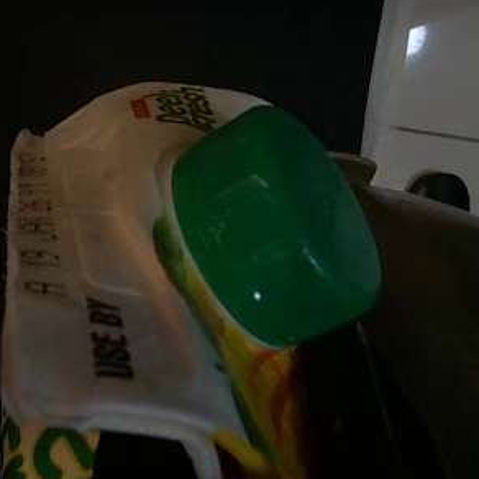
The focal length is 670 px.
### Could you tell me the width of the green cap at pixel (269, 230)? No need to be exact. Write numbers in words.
Twenty millimetres.

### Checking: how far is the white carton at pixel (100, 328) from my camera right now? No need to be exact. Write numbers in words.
Sixty-five millimetres.

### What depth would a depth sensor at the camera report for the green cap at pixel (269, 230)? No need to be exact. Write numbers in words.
Sixty-five millimetres.

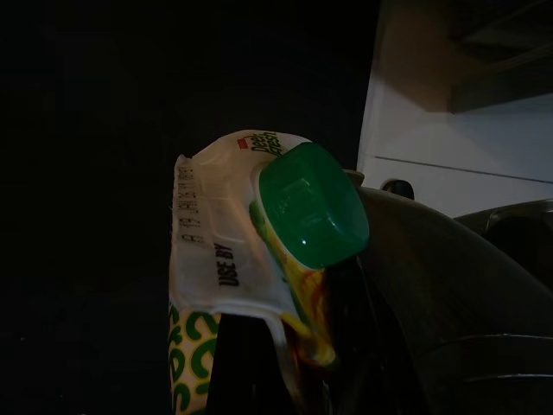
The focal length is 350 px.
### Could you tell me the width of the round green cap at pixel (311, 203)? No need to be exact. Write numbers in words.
Twenty millimetres.

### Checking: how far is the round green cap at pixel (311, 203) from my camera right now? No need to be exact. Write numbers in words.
Sixty-nine millimetres.

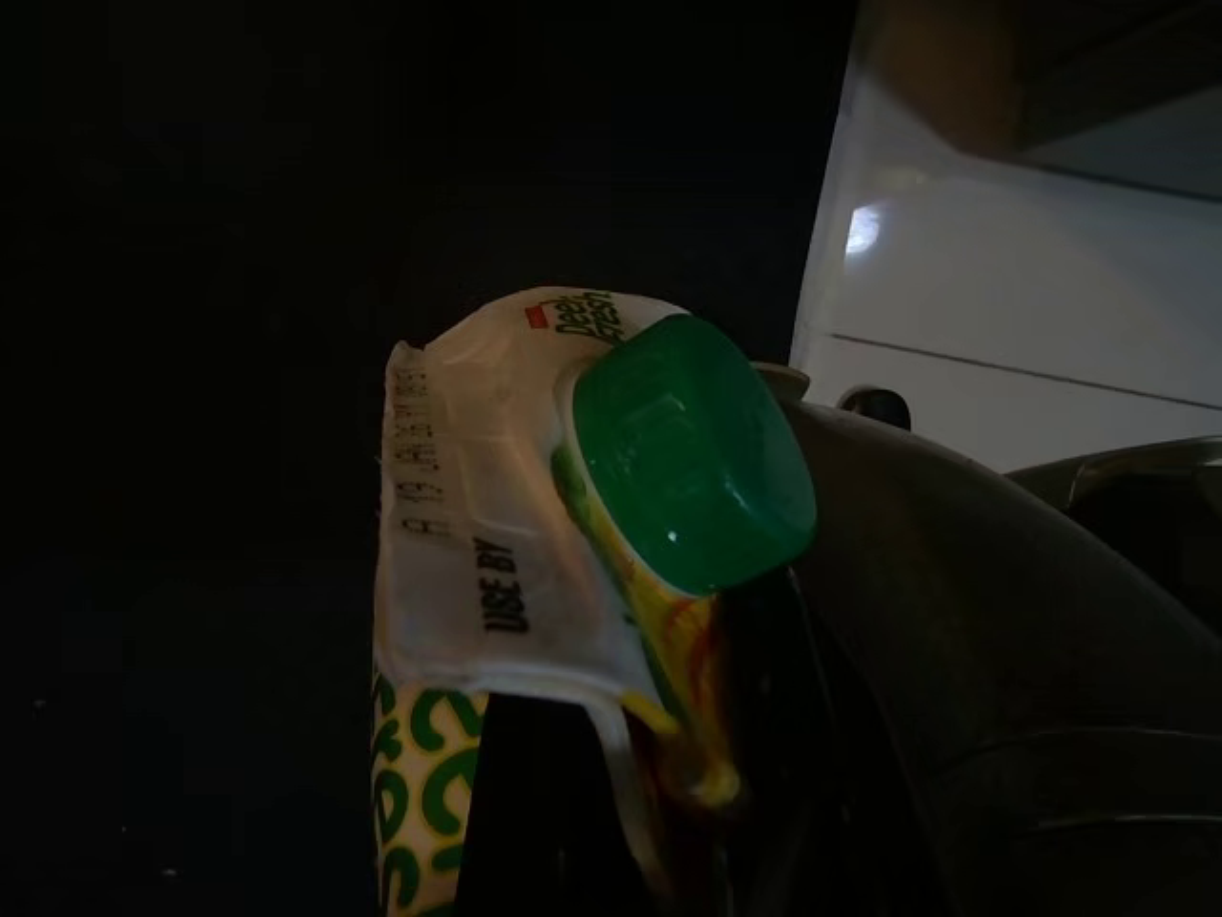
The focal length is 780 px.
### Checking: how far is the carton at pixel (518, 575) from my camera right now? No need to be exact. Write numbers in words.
Sixty-seven millimetres.

